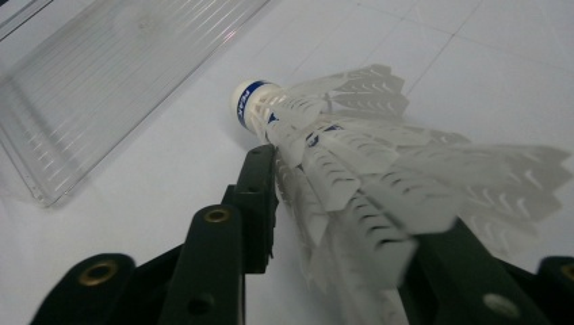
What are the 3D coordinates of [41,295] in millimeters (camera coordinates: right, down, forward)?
(-121, 66, 145)

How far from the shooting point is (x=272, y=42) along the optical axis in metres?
0.185

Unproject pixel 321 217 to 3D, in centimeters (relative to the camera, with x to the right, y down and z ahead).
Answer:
(1.0, 1.6, 8.6)

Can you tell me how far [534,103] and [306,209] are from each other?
0.119m

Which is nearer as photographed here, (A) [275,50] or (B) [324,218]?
(B) [324,218]

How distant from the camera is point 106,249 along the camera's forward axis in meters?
0.147

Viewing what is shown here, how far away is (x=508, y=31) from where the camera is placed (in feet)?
0.490

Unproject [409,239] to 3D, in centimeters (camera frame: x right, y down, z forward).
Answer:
(2.8, 1.7, 6.6)

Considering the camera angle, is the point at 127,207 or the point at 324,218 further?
the point at 127,207

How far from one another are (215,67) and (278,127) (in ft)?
0.318

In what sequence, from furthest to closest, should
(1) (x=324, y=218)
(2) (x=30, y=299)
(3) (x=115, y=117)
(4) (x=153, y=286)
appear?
(3) (x=115, y=117) > (2) (x=30, y=299) > (1) (x=324, y=218) > (4) (x=153, y=286)

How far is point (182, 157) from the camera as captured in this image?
0.162 metres

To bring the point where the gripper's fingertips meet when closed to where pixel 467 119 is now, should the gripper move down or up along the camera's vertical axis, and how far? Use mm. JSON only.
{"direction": "up", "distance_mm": 28}

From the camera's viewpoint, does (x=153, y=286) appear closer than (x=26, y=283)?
Yes

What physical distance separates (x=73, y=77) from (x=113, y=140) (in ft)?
0.260

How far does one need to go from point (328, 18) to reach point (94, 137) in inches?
6.50

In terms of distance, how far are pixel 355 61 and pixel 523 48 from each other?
81mm

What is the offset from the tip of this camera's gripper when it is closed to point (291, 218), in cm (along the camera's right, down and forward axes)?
(-0.6, 1.7, 1.9)

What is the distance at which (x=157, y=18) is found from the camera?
0.223 meters

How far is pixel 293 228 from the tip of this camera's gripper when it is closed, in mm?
28

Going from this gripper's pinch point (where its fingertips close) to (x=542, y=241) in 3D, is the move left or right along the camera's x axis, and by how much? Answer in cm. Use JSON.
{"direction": "right", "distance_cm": 7.6}

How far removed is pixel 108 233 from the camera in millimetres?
151

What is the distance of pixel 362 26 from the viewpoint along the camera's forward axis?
174mm

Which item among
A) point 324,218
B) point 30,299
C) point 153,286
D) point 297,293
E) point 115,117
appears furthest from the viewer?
point 115,117

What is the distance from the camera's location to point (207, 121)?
0.169 m

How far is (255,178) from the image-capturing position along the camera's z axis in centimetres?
8.4
